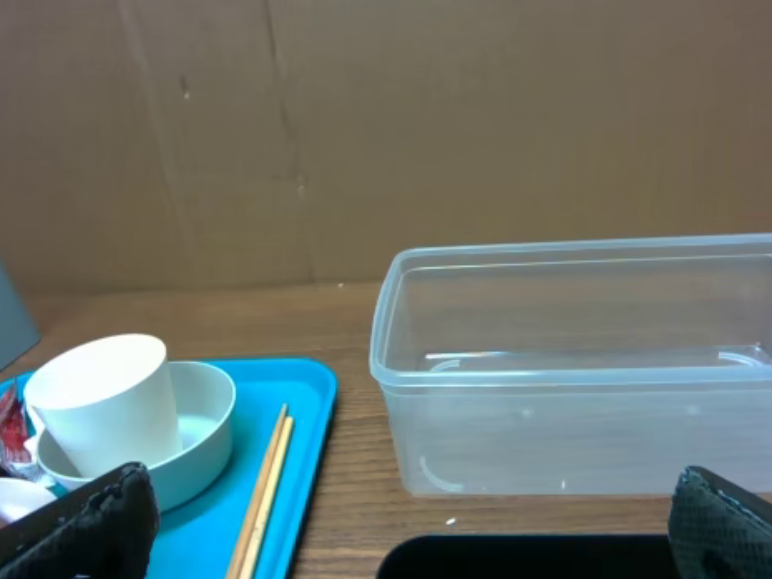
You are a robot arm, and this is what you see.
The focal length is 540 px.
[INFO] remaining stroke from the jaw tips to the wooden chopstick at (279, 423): 251mm.
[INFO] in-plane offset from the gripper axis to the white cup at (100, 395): 187mm to the left, then 116mm down.
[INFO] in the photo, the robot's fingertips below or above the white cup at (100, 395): Below.
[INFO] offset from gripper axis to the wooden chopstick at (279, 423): 98mm to the left, then 180mm down.
